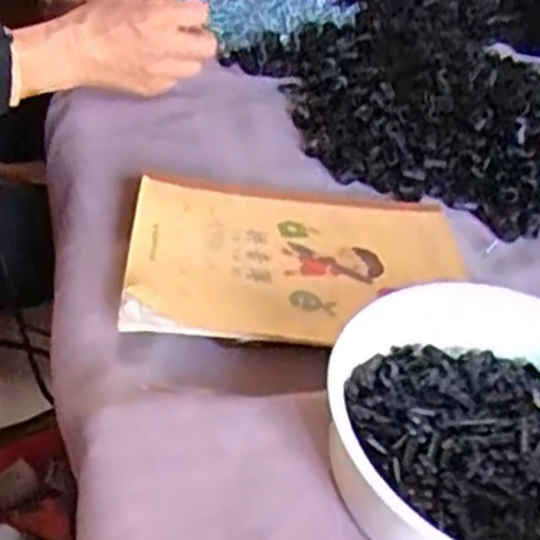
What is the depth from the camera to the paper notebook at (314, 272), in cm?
50.1
